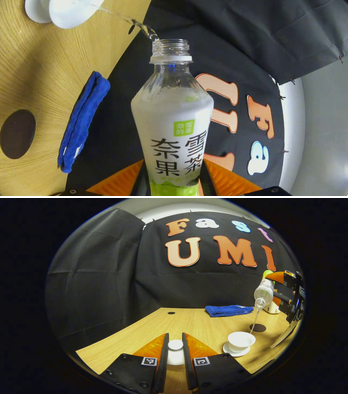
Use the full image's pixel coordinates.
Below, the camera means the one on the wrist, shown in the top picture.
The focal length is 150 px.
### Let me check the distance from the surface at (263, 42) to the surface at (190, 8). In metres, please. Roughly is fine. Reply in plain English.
The distance from the surface at (263, 42) to the surface at (190, 8) is 0.56 metres.

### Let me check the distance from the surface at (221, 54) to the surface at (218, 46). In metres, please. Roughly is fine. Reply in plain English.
The distance from the surface at (221, 54) to the surface at (218, 46) is 0.06 metres.

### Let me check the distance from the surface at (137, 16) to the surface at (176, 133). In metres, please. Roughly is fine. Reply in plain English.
The distance from the surface at (137, 16) to the surface at (176, 133) is 0.55 metres.

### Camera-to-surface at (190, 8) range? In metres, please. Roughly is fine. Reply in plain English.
In this image, the depth of the surface at (190, 8) is roughly 0.73 metres.

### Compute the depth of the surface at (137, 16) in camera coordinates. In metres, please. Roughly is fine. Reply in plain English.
From where the picture was taken, the surface at (137, 16) is about 0.47 metres away.

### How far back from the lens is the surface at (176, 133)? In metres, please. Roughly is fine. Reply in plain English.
The picture puts the surface at (176, 133) at a depth of 0.08 metres.

